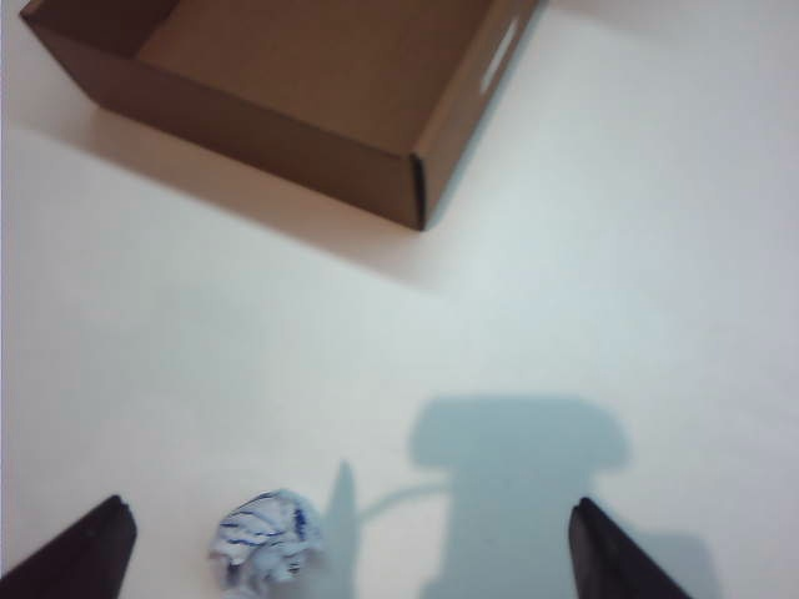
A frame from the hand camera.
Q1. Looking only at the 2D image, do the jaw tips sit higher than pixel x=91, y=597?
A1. yes

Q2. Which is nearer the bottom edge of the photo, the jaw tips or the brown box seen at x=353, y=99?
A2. the jaw tips

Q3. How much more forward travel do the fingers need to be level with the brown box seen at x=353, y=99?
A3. ~25.6 cm

